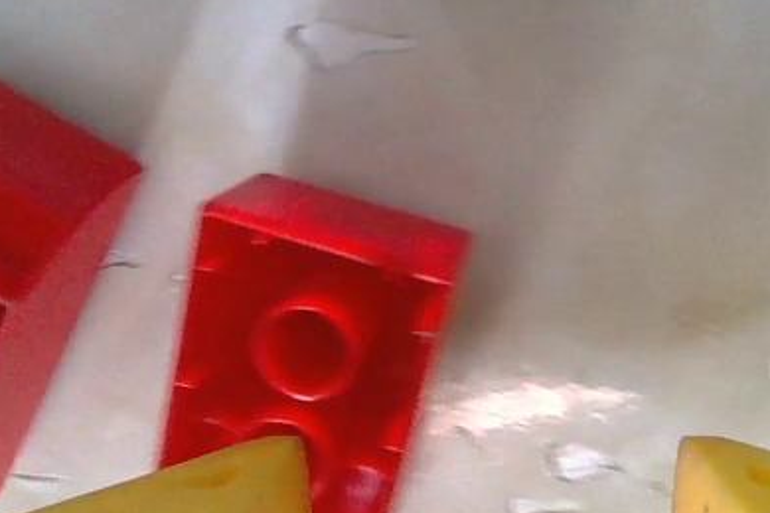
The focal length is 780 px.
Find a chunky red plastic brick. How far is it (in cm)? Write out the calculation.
Position in the image: (322, 291)
Endpoints: (177, 378), (406, 445)
Apparent span = √((406 − 177)² + (445 − 378)²) = 239 px
Actual span ≈ 3.0 cm
Depth = focal length × actual span / apparent span = 780 × 3.0 / 239 = 9.8 cm
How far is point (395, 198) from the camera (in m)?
0.11
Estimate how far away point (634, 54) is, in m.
0.10
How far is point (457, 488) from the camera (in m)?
0.12
